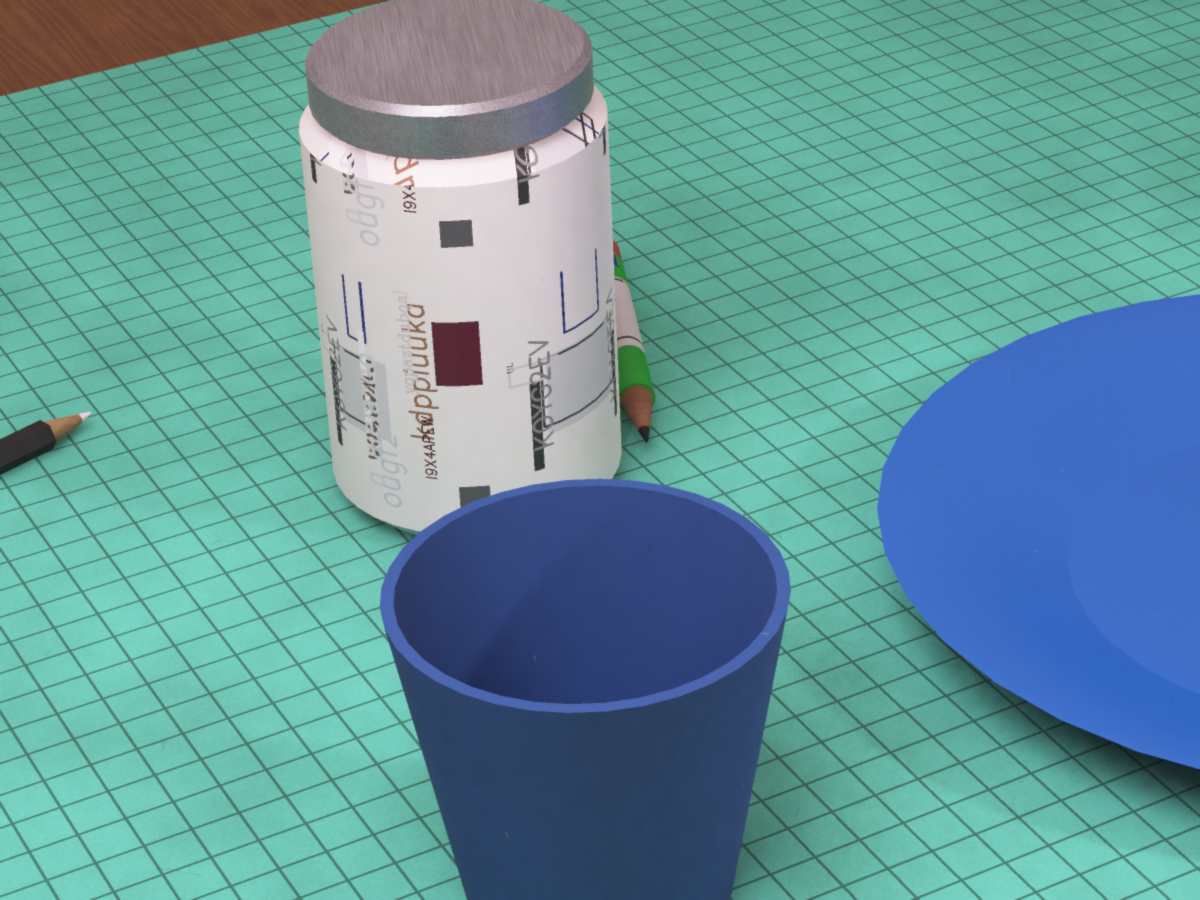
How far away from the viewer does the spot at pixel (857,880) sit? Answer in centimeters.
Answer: About 70.3 cm from the camera.
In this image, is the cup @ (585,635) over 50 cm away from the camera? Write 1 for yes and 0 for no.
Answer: 1
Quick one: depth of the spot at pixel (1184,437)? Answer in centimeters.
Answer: The spot at pixel (1184,437) sits about 85.0 cm away.
